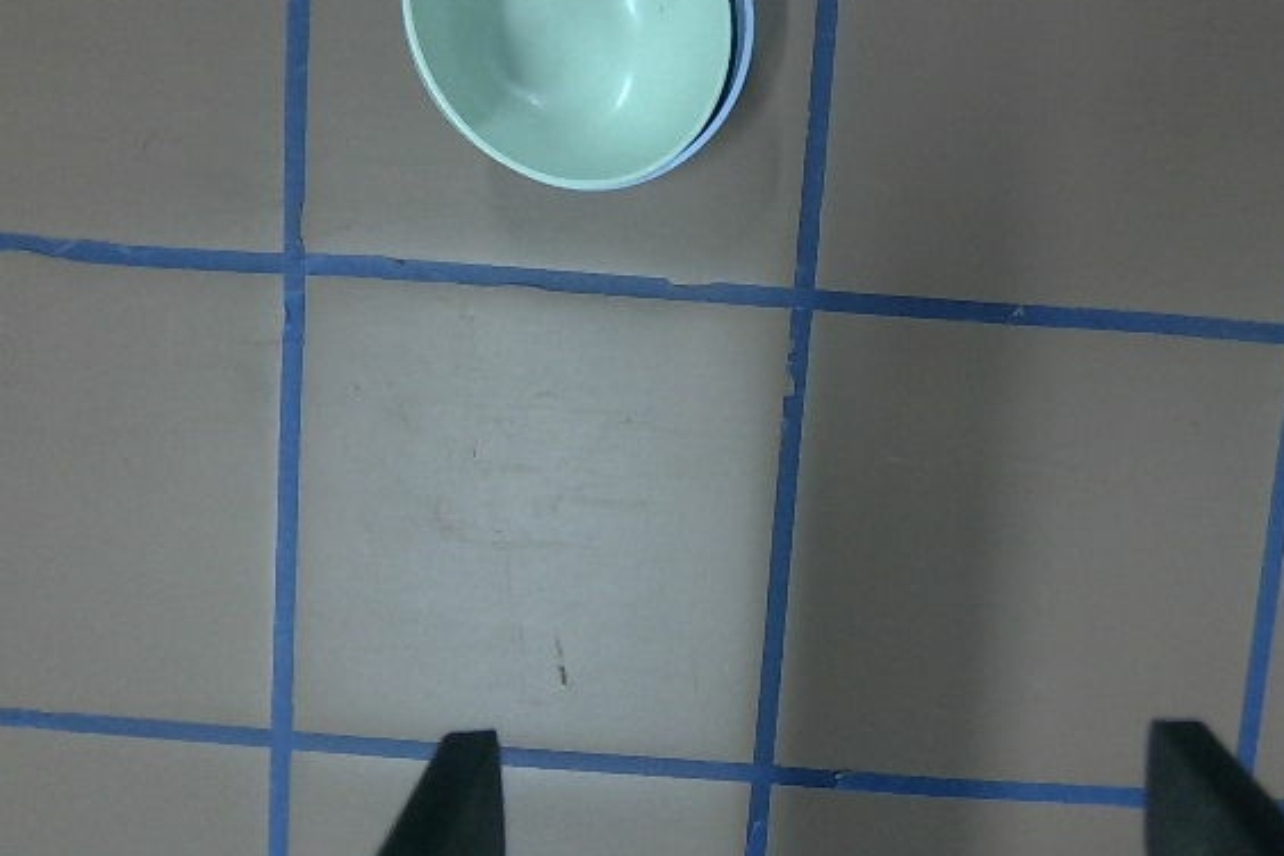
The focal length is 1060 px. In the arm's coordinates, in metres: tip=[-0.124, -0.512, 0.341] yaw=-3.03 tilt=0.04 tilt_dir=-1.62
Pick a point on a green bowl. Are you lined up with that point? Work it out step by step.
Green bowl: pixel (570, 23)
Where the gripper would land: (762, 433)
Gap right in the image ≈ -0.083 m
Gap up in the image ≈ 0.190 m
Image right, in the arm's axes = (cos(yaw), sin(yaw)) = (cos(-3.03), sin(-3.03)) = (-0.994, -0.111)
Image up, in the arm's axes = (-sin(yaw), cos(yaw)) = (0.111, -0.994)
Move = gap right × image right + gap up × image up = -0.083 × (-0.994, -0.111) + 0.190 × (0.111, -0.994) = (0.104, -0.180) m
Goal = tip + move = (-0.124, -0.512) + (0.104, -0.180) = (-0.020, -0.692) m
Length of the move = √(0.104² + (-0.180)²) = 0.208 m
Lined up (within 0.02 m)? 0.208 ≥ 0.02, so no
